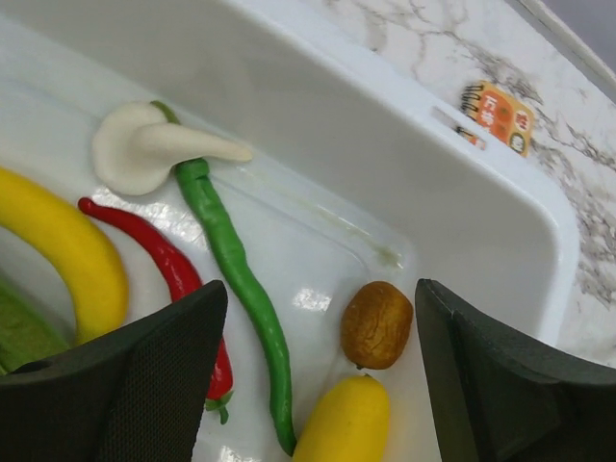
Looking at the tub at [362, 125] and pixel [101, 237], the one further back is pixel [101, 237].
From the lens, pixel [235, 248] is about 30 centimeters away.
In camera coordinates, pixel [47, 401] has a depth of 6 centimeters.
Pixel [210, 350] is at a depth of 13 centimeters.
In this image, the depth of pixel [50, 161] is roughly 29 centimeters.
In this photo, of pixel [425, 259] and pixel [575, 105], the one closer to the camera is pixel [425, 259].
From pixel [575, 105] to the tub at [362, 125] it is 36 centimeters.
